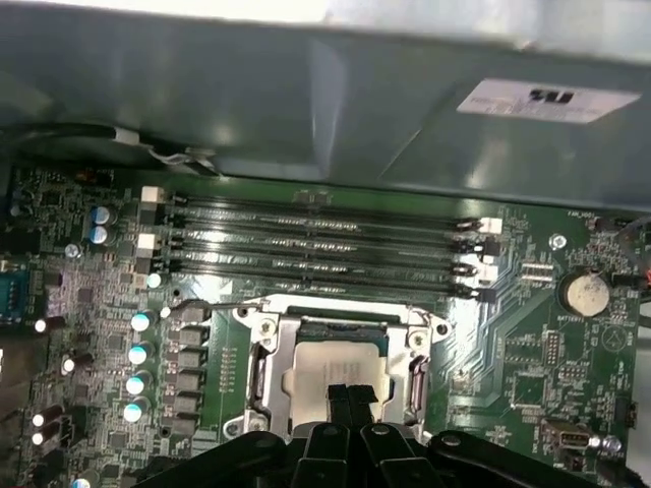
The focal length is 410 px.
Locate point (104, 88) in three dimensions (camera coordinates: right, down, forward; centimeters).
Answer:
(-5.8, -4.2, 10.5)

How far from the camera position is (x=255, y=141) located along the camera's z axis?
0.143 m

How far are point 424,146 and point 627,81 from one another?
2.18 inches

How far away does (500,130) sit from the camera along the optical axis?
0.100m

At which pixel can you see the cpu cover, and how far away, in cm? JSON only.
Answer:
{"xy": [263, 375], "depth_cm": 18.4}

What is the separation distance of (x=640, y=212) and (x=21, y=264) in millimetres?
289

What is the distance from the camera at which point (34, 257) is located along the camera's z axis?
187mm

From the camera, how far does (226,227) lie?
0.616 feet

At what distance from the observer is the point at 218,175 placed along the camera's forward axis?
0.188m

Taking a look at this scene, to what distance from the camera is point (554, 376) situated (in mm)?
192

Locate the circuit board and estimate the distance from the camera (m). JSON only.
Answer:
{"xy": [509, 340], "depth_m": 0.191}

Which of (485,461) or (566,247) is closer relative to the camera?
(485,461)

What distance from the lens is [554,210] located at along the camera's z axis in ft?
0.630

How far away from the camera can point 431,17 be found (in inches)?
2.48

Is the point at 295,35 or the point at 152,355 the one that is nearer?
the point at 295,35

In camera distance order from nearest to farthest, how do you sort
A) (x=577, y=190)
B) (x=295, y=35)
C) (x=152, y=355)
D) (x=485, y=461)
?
(x=295, y=35) → (x=485, y=461) → (x=577, y=190) → (x=152, y=355)

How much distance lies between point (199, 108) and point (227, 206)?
78 mm

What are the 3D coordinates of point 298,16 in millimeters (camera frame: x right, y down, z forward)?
(-4, -37, 65)

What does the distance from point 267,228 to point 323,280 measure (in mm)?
36
